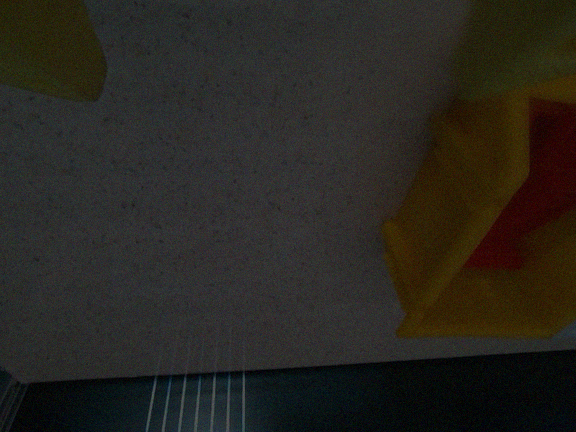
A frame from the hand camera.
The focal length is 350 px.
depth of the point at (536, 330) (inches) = 9.6
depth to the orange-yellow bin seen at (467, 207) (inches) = 6.8
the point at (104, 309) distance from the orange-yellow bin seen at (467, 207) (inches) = 12.3
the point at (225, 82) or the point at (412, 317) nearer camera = point at (225, 82)
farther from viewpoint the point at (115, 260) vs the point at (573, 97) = point at (115, 260)
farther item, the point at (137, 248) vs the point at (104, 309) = point at (104, 309)
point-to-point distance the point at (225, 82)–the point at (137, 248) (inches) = 6.0
